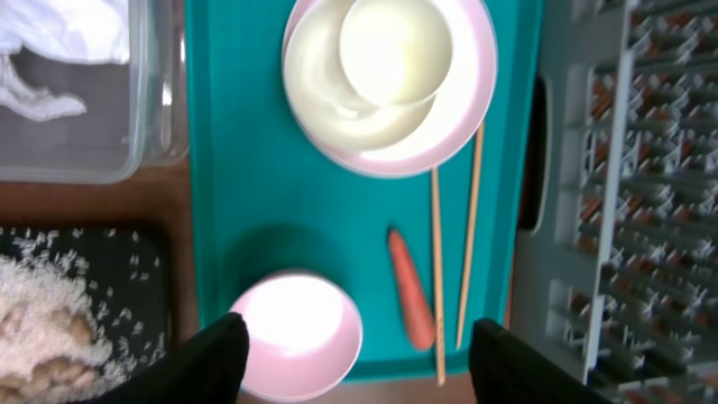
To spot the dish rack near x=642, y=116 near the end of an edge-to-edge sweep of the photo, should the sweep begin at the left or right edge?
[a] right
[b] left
b
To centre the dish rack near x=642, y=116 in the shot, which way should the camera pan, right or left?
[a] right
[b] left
a
